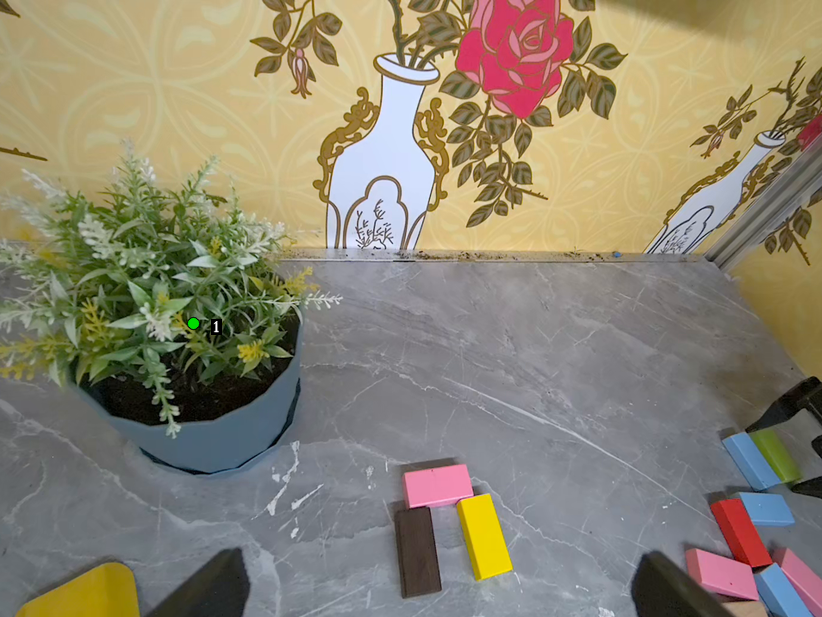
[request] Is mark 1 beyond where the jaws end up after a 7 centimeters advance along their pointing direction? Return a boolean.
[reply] True
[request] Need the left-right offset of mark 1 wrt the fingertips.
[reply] Left by 12.4 centimeters
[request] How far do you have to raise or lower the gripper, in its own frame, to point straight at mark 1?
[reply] Up by 0.4 centimeters
